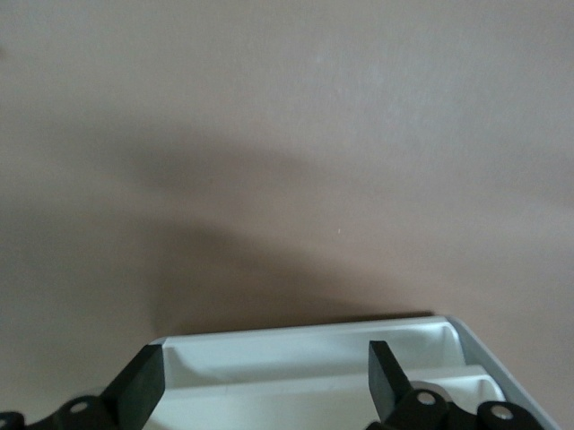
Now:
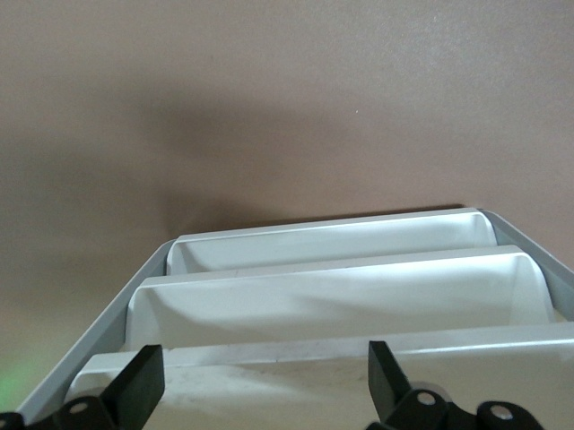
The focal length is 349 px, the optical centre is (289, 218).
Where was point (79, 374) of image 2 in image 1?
out of view
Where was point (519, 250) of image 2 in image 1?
[484, 372]
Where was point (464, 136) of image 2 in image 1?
[432, 255]
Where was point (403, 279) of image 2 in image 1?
hidden
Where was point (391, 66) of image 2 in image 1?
[369, 196]
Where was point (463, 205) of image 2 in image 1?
[433, 312]
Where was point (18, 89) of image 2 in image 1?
[25, 199]
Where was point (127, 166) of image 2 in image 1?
[122, 270]
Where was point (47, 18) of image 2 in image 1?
[64, 142]
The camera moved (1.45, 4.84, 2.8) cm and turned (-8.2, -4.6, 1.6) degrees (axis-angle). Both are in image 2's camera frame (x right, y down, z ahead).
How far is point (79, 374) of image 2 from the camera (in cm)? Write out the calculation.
In image 1: out of view, so can't triangulate
Estimated depth ~ 17.3 cm
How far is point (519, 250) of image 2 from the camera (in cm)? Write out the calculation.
In image 1: (484, 372)
Lens distortion: small
Without the rotation = (484, 372) rotated by (8.2, 4.6, -1.6) degrees = (515, 316)
Parallax in y = 316 - 250 = 66 px
Pixels from centre = 316 - 218 = 98 px
Depth = (focal length * move down - pixels from centre * move ahead) / parallax = (349 * 4.84 - 98 * 2.8) / 66 = (1689.16 - 274.4) / 66 = 1414.76 / 66 = 21.4 cm
